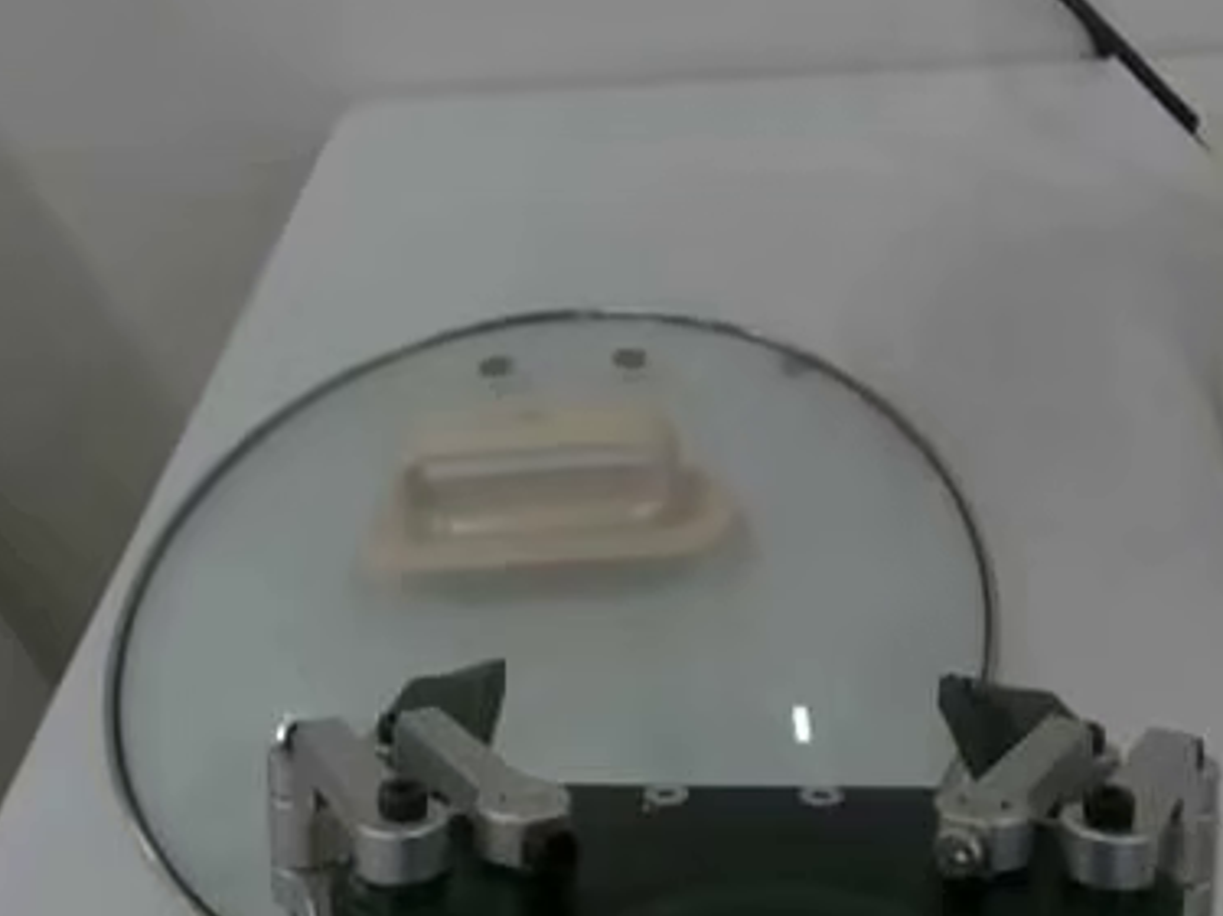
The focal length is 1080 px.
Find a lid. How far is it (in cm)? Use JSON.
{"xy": [608, 500], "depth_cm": 32.7}
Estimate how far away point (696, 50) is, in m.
0.611
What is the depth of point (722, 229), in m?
0.504
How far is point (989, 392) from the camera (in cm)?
41.3
